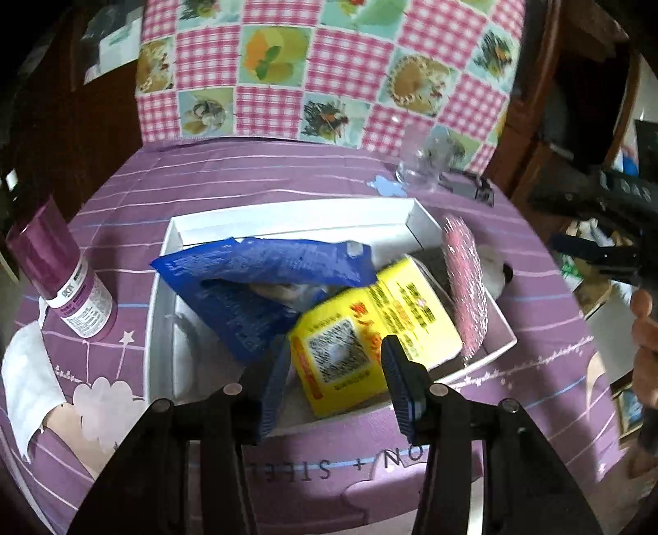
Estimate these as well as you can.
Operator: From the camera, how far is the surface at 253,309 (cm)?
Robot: 16.3 cm.
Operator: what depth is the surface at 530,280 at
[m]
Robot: 0.274 m.
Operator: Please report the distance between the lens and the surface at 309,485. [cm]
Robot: 11.8 cm.
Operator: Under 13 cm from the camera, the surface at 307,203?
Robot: No.
